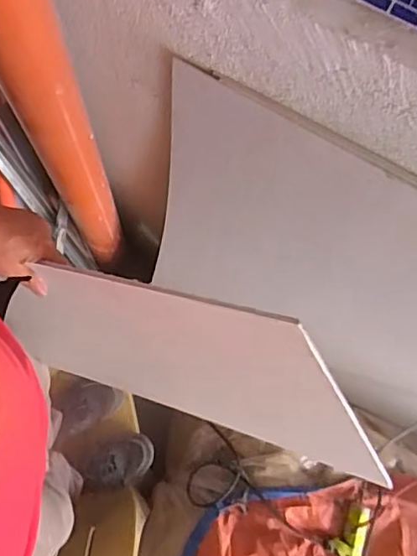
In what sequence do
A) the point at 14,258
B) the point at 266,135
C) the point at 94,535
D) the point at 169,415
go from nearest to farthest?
the point at 14,258 → the point at 266,135 → the point at 94,535 → the point at 169,415

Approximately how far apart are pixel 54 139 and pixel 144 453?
75.1 cm

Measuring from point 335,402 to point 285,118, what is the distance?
0.356 metres

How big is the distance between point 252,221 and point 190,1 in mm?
410

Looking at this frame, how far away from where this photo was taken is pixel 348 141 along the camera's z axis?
0.698 meters

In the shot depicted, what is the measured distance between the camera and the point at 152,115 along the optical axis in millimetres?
930

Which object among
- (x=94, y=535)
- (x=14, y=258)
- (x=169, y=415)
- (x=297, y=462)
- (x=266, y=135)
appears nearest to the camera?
(x=14, y=258)

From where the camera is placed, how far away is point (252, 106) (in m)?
0.726

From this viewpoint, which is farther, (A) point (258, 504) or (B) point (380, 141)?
(A) point (258, 504)

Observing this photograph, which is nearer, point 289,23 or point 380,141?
point 289,23

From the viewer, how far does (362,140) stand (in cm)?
68.5

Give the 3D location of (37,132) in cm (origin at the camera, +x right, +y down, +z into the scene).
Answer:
(-27.7, -23.7, 87.1)

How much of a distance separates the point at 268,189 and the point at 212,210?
14.9 centimetres

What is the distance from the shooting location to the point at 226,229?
3.334 ft

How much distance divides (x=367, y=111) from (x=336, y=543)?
928 mm

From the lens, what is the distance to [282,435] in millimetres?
786

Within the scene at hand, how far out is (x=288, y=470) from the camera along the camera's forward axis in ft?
4.095

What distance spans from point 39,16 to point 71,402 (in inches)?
37.48

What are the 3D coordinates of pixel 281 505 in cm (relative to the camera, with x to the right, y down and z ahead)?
(14.5, 47.2, 123.5)

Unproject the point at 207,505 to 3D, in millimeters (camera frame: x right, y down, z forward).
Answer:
(-9, 499, 1285)

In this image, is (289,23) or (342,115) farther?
(342,115)

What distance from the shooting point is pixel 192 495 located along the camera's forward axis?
1315 millimetres

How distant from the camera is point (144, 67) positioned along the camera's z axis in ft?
2.666
